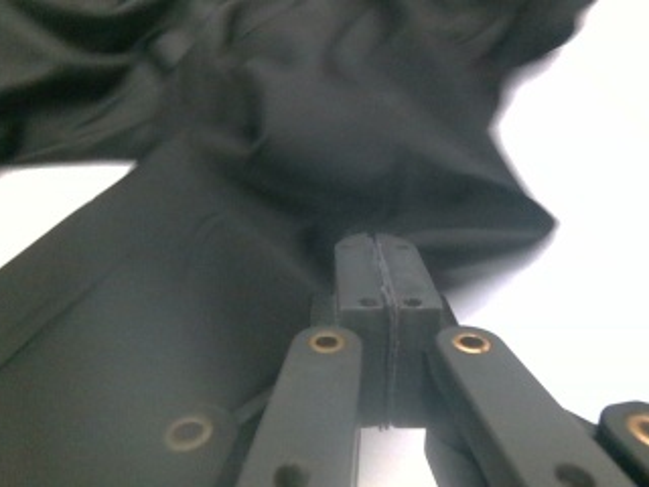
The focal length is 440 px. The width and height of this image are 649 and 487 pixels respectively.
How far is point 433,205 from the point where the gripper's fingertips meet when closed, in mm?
57

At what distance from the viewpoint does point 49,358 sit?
0.133 meters

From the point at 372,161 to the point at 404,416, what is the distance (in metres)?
0.106

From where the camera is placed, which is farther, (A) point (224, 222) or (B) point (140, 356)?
(A) point (224, 222)

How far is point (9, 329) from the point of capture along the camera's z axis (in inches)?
5.77

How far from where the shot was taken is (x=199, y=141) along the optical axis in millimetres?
189

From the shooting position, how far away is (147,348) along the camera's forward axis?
130 mm

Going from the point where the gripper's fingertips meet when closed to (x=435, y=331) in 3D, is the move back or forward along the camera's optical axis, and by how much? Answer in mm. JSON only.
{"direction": "back", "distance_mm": 34}

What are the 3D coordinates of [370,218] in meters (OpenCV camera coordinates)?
(0.017, -0.009, 0.160)

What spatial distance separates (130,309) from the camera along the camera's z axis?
0.144 metres

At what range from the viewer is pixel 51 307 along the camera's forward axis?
0.151 metres

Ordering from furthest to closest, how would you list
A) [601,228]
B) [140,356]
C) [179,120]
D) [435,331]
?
[179,120]
[601,228]
[140,356]
[435,331]

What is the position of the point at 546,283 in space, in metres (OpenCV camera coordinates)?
(0.077, 0.014, 0.152)

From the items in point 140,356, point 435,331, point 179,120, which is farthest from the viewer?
point 179,120

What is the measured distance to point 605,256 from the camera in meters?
0.155

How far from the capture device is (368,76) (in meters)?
0.197

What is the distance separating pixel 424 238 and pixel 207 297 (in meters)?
0.074

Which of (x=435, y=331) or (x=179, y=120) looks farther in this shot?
(x=179, y=120)

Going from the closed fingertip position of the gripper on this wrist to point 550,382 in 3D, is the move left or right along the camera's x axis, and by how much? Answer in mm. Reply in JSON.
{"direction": "right", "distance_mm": 59}

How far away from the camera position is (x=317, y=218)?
0.162 m

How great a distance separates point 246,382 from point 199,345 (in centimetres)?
2.1

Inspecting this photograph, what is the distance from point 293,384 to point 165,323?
88 millimetres

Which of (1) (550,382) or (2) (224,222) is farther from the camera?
(2) (224,222)

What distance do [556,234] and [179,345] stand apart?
5.40 inches

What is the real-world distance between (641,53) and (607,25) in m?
0.027

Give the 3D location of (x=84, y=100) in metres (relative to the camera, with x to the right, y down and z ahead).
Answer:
(-0.117, -0.070, 0.216)

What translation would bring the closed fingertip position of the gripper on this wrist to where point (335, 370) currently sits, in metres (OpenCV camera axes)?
(-0.009, 0.012, -0.048)
